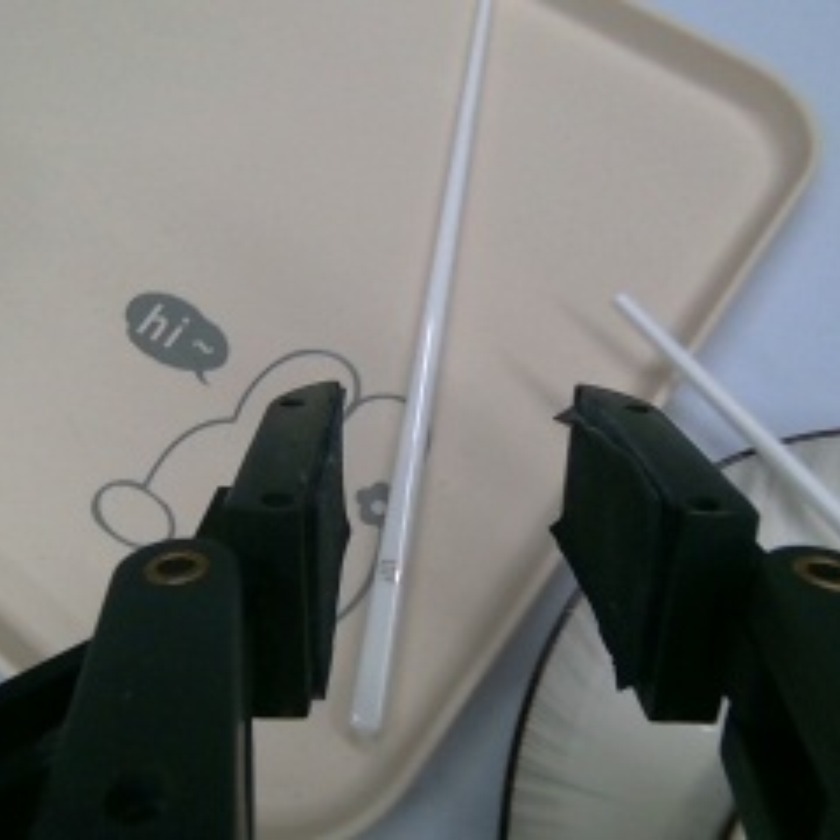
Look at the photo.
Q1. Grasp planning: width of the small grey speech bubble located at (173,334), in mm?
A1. 18

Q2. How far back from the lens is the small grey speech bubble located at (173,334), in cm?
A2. 20.4

